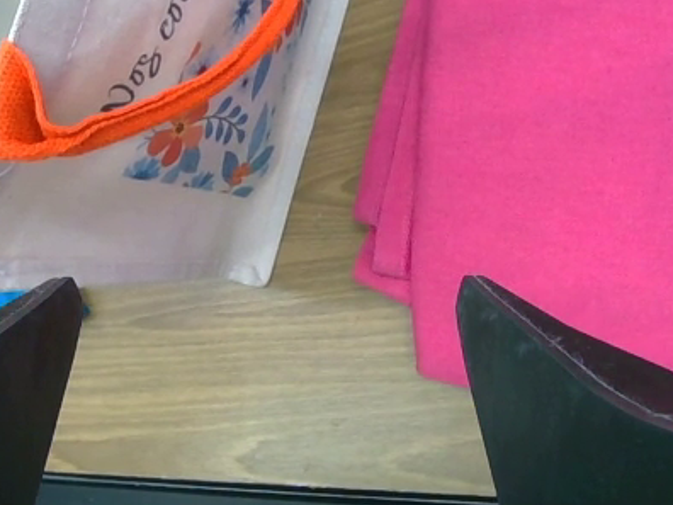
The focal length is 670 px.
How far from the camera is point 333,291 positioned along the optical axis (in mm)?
430

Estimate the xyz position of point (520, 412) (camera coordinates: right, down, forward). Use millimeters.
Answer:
(30, 26, 114)

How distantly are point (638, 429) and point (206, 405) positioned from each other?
41.4cm

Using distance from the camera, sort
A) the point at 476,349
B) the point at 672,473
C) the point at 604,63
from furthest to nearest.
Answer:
the point at 604,63 > the point at 476,349 > the point at 672,473

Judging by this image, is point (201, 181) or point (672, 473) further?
point (201, 181)

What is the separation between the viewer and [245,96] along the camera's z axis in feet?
1.18

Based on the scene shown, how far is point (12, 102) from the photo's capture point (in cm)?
20.5

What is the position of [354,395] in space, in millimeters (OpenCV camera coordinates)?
(11, 88, 424)

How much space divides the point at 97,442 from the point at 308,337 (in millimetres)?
191

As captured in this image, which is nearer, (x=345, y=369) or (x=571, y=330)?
(x=571, y=330)

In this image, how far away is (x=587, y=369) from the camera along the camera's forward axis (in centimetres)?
9.5

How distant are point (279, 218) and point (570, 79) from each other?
0.643 feet

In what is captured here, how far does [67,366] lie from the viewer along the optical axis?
5.57 inches

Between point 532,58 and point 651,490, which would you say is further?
point 532,58

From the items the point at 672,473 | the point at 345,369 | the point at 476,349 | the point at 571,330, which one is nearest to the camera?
the point at 672,473

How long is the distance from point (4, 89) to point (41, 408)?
123 mm

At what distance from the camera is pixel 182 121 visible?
316 mm

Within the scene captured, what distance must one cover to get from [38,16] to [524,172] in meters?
0.25

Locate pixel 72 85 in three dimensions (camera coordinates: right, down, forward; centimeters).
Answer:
(-9.6, -6.0, 23.2)

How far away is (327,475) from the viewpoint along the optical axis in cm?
42.9

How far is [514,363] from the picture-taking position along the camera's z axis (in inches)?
4.59

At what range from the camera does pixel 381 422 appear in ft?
1.37

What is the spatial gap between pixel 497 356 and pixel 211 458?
372 mm
